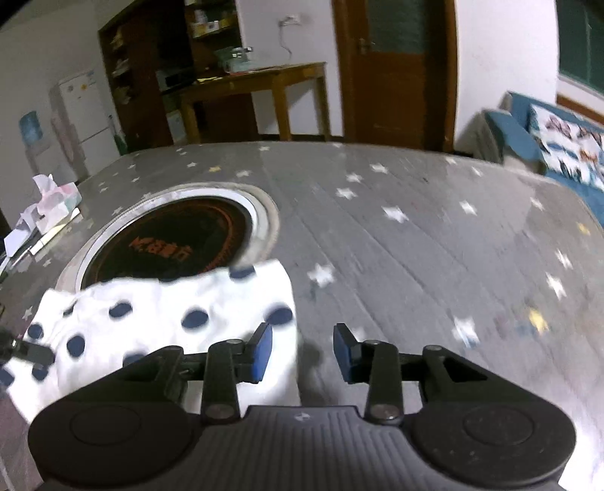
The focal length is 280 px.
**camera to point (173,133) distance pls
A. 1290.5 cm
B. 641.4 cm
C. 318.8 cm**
C

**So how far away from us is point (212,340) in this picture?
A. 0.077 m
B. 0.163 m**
B

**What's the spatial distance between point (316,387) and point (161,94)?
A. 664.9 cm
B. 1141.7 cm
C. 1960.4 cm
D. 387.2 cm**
D

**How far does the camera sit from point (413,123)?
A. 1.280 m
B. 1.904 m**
B

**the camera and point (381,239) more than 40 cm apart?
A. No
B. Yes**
A

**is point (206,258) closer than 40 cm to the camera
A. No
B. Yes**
B

